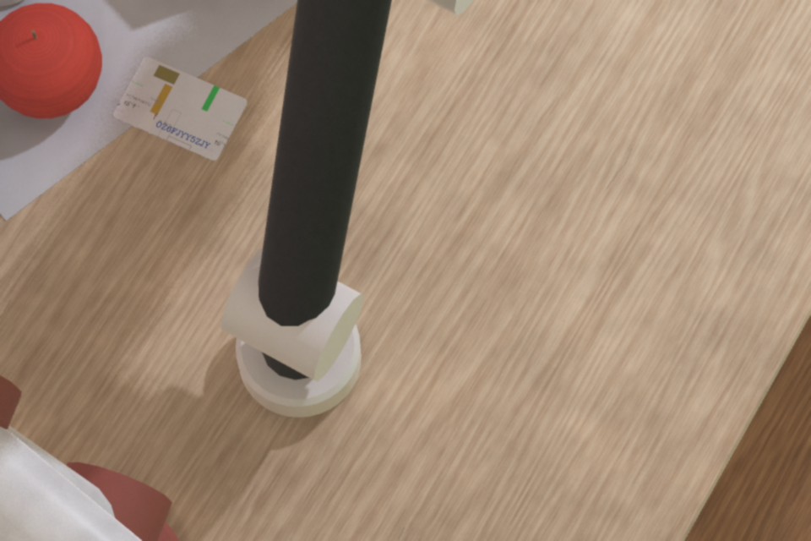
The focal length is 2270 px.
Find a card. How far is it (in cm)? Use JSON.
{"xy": [180, 108], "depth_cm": 167.7}
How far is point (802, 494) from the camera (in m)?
2.474
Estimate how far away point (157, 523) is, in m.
1.436
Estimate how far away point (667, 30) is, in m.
1.698
